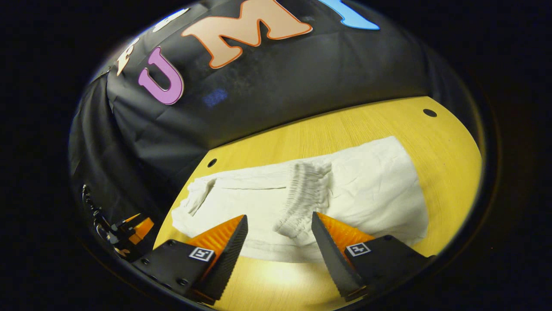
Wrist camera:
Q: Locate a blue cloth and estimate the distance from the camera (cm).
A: This photo doesn't show any blue cloth.
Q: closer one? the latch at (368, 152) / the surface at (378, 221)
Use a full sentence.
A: I can't answer that: there isn't a latch in the photo.
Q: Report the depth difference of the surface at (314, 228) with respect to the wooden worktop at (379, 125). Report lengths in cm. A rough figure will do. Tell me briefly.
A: Close to -17 centimeters.
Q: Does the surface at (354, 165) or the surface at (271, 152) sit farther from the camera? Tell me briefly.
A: The surface at (271, 152).
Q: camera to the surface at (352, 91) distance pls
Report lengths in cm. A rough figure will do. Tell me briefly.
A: Close to 38 centimeters.
